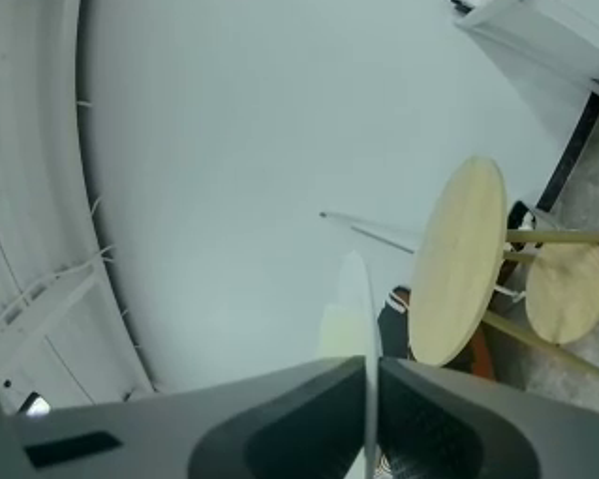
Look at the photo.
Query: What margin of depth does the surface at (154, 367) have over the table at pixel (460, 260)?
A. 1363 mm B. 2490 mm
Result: B
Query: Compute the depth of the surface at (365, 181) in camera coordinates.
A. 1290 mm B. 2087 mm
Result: A
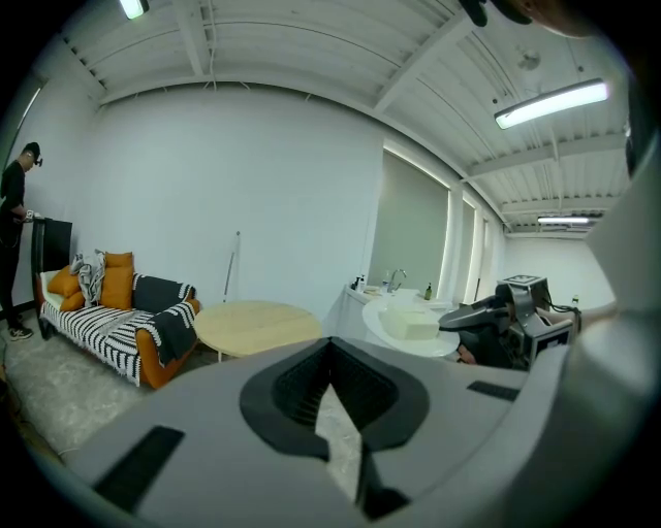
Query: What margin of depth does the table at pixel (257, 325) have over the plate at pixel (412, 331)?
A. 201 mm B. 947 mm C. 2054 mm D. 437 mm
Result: D
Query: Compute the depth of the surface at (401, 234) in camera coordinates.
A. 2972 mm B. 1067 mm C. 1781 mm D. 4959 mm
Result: C
